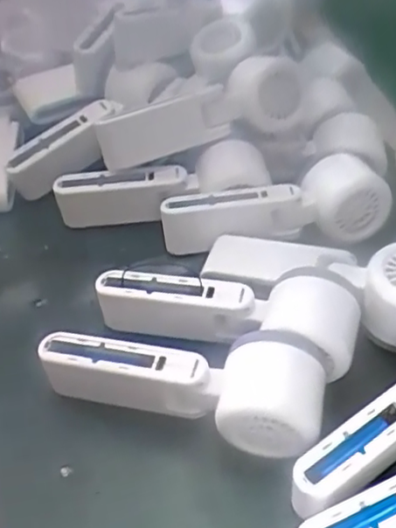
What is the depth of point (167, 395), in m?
0.338
